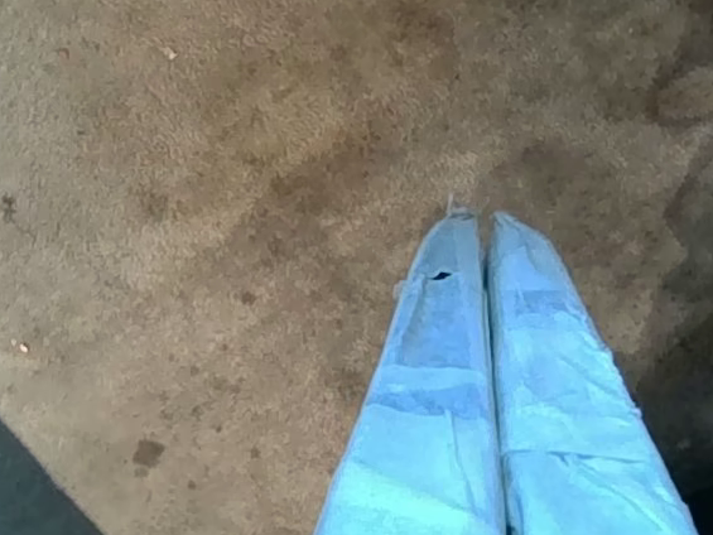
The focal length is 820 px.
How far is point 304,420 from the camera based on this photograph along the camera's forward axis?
54.4 cm

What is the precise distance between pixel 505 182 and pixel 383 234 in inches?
3.18

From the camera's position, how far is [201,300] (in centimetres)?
52.7

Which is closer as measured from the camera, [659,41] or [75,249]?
[659,41]

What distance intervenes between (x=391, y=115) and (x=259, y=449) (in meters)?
0.239

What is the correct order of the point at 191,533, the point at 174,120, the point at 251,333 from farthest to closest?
the point at 191,533, the point at 251,333, the point at 174,120

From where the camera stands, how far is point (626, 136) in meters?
0.476

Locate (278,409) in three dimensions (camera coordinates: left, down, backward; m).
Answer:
(0.051, 0.095, -0.543)

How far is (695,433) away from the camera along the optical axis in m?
0.523

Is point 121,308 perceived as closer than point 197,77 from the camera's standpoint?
No

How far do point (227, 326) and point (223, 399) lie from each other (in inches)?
2.05

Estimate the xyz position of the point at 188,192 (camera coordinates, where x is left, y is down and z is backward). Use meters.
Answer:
(0.102, -0.045, -0.508)

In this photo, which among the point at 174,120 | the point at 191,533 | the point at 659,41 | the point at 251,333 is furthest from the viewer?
the point at 191,533

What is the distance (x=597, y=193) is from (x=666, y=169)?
0.043 m

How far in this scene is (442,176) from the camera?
49.2cm

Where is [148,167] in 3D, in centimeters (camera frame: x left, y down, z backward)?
(12.6, -6.0, -50.6)

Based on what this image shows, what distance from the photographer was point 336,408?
0.541m

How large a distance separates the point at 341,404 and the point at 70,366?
18.0 cm

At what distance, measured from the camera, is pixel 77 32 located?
1.599ft

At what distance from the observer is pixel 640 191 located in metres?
0.484

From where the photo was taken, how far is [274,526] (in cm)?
56.8

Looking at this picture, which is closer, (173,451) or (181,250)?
(181,250)

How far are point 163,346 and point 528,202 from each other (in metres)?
0.250
